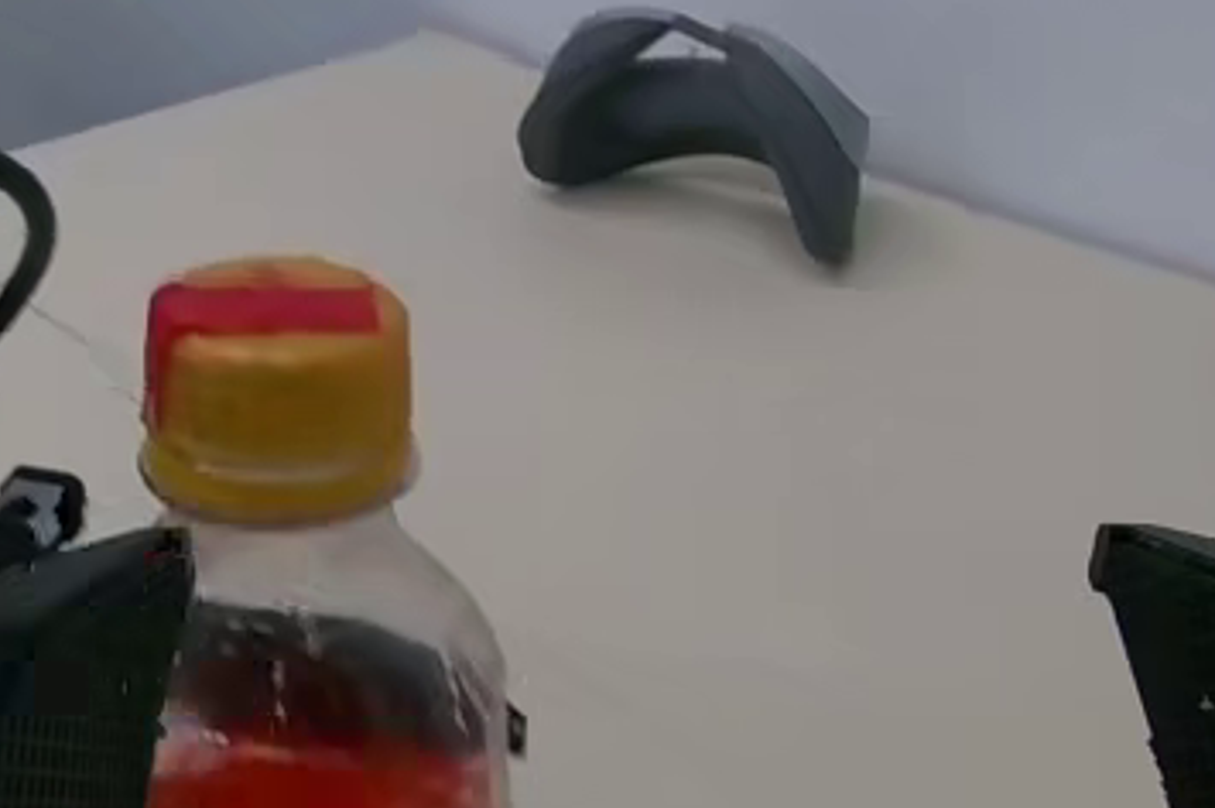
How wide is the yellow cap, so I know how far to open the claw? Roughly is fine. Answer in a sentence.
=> My estimate is 28 mm.
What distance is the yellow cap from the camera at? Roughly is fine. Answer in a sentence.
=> The yellow cap sits about 137 mm away.
